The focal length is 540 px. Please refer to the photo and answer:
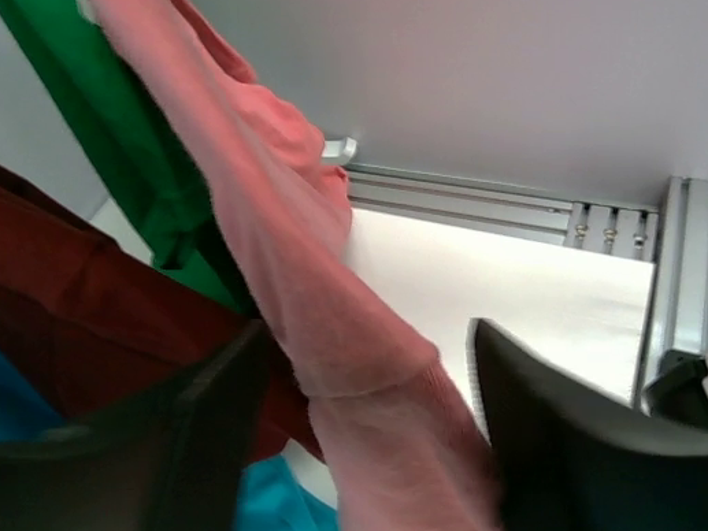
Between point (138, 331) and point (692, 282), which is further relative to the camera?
point (692, 282)

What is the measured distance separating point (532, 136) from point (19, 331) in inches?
20.60

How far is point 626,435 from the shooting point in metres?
0.07

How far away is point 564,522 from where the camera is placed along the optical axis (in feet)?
0.26

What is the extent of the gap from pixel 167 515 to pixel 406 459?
0.06 meters

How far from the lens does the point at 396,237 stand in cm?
61.1

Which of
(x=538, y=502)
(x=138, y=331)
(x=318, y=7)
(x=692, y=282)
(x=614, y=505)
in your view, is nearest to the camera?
(x=614, y=505)

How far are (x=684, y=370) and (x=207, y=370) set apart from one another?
0.30 m

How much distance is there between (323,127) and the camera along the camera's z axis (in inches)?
28.37

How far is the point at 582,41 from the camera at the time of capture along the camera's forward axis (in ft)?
1.56

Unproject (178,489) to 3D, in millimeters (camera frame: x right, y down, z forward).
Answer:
(-29, 37, 88)

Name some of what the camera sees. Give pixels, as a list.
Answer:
- pink t-shirt (274,169)

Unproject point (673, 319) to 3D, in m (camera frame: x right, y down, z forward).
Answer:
(0.289, 0.049, 0.470)

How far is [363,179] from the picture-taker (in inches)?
27.77

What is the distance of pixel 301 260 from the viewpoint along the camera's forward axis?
0.336 ft

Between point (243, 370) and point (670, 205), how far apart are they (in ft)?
1.80

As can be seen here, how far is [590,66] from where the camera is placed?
493 mm

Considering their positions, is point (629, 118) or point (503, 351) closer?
point (503, 351)
